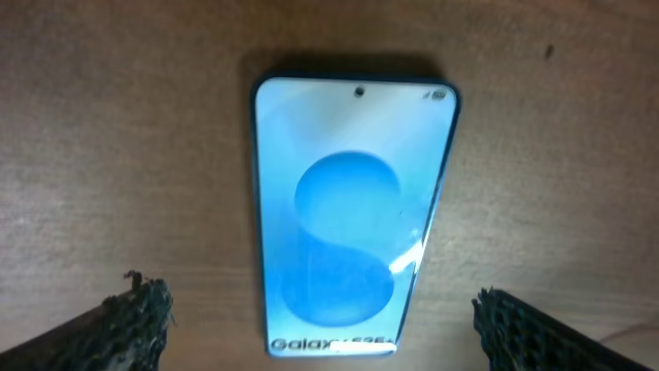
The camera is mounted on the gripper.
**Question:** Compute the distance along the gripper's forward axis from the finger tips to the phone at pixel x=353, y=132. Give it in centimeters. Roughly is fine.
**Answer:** 5 cm

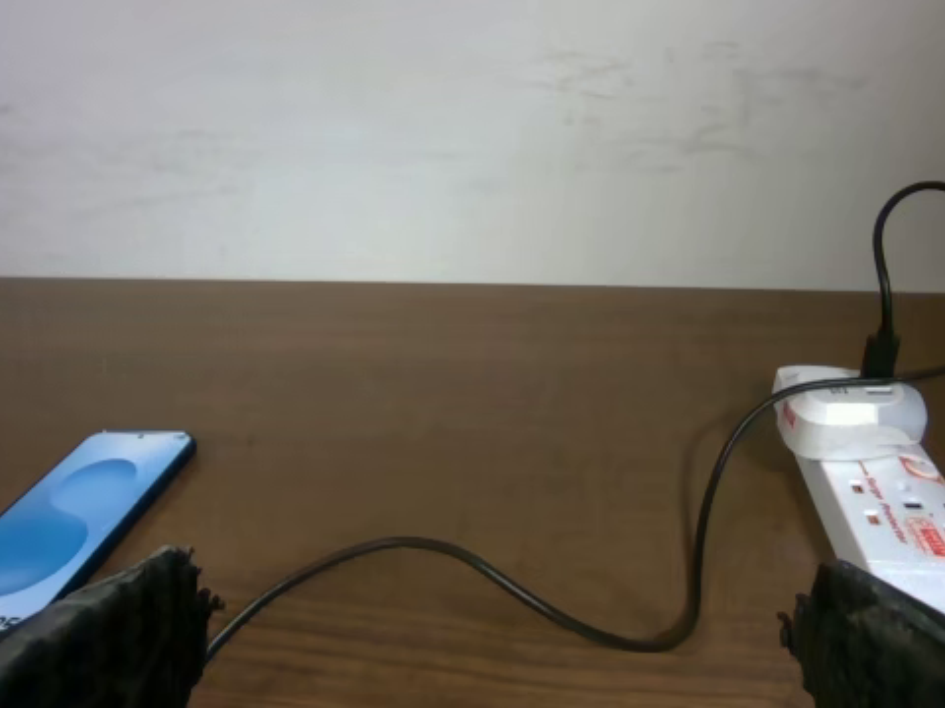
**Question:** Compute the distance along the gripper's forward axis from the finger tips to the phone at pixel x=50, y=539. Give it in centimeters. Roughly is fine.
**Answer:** 19 cm

